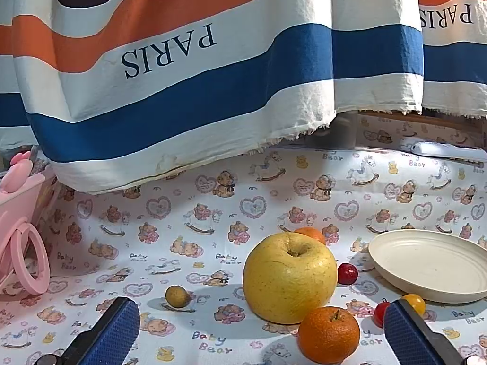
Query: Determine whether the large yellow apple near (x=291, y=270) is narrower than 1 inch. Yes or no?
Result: no
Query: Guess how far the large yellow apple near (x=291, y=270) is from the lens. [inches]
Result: approx. 9.4 inches
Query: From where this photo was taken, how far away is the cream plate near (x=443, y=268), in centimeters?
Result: approx. 33.2 centimeters
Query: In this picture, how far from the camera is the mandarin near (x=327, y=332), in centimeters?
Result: approx. 19.8 centimeters
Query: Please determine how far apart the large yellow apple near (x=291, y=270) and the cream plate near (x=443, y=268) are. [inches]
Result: approx. 9.6 inches
